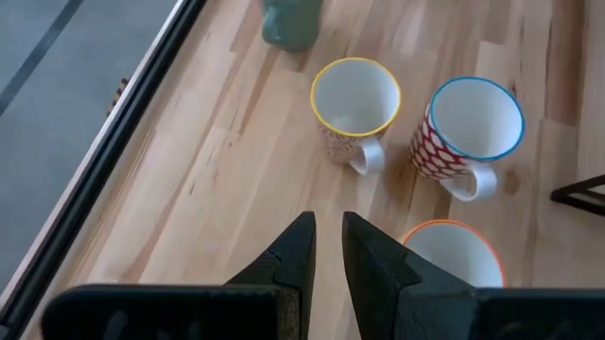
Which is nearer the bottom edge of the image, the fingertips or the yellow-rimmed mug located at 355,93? the fingertips
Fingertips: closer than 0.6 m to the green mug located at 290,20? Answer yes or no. yes
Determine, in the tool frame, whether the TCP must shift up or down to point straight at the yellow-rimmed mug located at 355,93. up
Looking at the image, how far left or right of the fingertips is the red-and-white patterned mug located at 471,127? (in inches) right 6.4 in
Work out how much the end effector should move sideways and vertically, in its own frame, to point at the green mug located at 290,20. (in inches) left 1.1 in, then up 4.1 in
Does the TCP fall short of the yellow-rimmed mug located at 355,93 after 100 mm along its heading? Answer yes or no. yes
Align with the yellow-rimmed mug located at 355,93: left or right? right
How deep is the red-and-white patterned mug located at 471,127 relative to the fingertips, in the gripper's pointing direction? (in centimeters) 21.9 cm
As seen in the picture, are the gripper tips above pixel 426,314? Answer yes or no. yes
